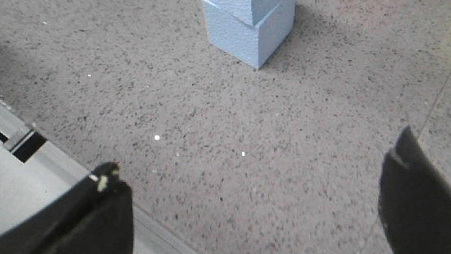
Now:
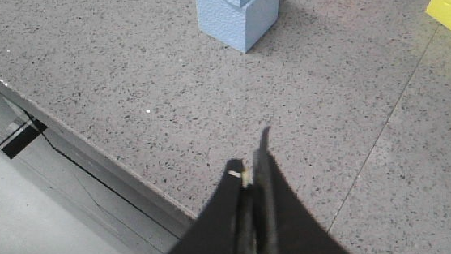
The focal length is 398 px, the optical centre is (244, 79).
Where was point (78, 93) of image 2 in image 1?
[84, 118]
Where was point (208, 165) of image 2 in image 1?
[221, 199]
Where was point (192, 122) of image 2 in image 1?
[203, 150]
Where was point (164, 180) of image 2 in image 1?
[176, 216]
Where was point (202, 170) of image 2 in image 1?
[215, 205]
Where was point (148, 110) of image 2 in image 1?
[157, 136]
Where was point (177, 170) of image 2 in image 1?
[189, 204]
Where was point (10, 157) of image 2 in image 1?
[23, 160]
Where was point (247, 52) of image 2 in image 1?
[260, 68]
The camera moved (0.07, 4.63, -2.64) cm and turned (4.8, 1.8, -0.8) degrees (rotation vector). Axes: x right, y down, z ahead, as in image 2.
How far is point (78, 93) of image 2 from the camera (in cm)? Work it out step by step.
Same point in image 1: (84, 118)
Lens distortion: small
Without the rotation = (84, 118) rotated by (-4.8, -1.8, 0.8) degrees = (67, 150)
Disparity in y = 150 - 93 = 57 px
Pixels from centre = 150 - 79 = 71 px
Depth = (focal length · move down - pixels from centre · move ahead) / disparity = (398 · 4.63 - 71 · (-2.64)) / 57 = (1842.74 - (-187.44)) / 57 = 2030.18 / 57 = 35.6 cm
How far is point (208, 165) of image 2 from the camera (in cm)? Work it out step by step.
Same point in image 1: (221, 199)
Lens distortion: small
Without the rotation = (221, 199) rotated by (-4.8, -1.8, 0.8) degrees = (206, 236)
Disparity in y = 236 - 165 = 71 px
Pixels from centre = 236 - 79 = 157 px
Depth = (focal length · move down - pixels from centre · move ahead) / disparity = (398 · 4.63 - 157 · (-2.64)) / 71 = (1842.74 - (-414.48)) / 71 = 2257.22 / 71 = 31.8 cm
